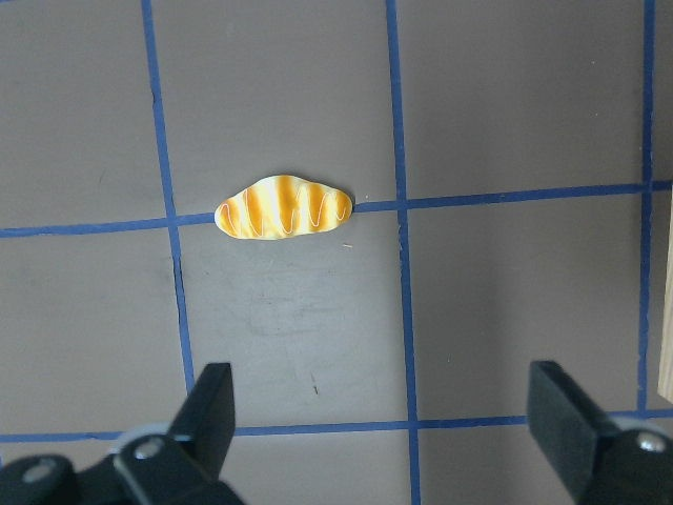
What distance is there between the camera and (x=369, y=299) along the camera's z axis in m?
0.513

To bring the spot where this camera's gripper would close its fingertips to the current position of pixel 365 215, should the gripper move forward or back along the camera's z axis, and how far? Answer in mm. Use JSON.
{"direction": "forward", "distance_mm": 341}

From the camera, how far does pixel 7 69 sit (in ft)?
1.634

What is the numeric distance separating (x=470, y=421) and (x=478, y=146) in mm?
288

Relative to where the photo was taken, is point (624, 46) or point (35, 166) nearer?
point (624, 46)

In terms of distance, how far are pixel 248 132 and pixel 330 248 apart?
14.4 centimetres

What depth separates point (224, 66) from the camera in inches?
19.13

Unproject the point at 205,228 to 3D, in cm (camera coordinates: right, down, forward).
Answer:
(-14.5, -2.3, 51.2)

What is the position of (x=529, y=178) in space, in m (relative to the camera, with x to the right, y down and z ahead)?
(0.182, -0.071, 0.485)

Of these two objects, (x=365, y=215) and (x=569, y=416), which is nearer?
(x=569, y=416)

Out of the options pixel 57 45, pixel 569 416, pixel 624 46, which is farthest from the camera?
pixel 57 45

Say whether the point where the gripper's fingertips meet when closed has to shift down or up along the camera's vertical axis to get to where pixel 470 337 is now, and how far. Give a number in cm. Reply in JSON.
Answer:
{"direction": "down", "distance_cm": 5.1}

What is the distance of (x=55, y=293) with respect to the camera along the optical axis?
20.93 inches

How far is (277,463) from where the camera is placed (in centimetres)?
54.7

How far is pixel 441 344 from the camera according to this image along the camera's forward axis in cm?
51.6

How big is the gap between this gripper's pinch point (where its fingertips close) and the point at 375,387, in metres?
0.384

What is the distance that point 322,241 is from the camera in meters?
0.507

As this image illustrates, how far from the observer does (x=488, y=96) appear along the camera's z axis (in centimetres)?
47.6

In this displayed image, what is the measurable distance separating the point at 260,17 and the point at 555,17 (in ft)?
0.922

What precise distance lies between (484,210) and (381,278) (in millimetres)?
124

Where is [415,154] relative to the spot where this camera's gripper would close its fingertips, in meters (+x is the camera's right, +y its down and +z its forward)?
(0.059, -0.134, 0.329)

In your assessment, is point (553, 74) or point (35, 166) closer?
point (553, 74)

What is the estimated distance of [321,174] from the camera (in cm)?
49.6

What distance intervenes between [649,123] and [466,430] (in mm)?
359

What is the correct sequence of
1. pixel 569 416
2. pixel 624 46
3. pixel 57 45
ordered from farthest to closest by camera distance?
pixel 57 45
pixel 624 46
pixel 569 416

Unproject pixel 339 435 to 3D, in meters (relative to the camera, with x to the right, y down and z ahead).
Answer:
(-0.007, 0.201, 0.538)

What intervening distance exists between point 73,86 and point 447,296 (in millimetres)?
437
